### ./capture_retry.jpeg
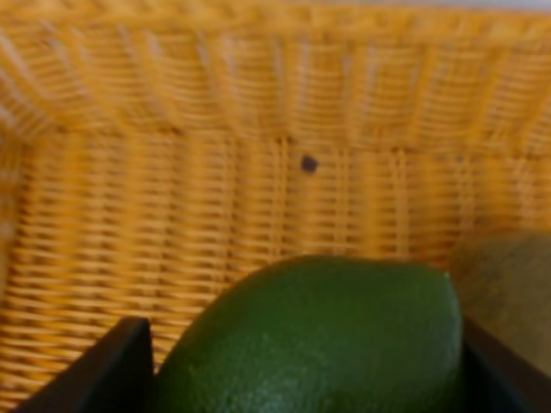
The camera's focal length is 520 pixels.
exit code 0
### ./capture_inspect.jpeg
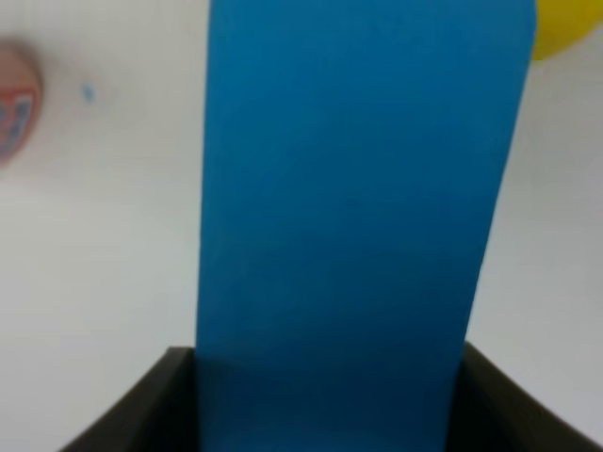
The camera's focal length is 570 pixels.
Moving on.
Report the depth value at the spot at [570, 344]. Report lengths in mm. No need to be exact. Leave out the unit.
267
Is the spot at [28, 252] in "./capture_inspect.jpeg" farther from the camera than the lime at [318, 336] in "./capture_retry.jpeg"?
yes
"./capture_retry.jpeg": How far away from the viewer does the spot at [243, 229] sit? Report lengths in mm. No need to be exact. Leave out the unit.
215
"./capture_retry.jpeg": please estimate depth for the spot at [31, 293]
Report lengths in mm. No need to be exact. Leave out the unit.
207
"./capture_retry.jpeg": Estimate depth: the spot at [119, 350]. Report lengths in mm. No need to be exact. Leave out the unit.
104
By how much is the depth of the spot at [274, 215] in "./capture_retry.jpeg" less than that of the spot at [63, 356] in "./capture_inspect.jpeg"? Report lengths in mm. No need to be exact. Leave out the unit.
45
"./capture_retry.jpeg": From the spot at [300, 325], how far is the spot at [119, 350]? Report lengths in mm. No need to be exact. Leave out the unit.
40
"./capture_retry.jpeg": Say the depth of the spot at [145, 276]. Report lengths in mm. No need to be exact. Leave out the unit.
211
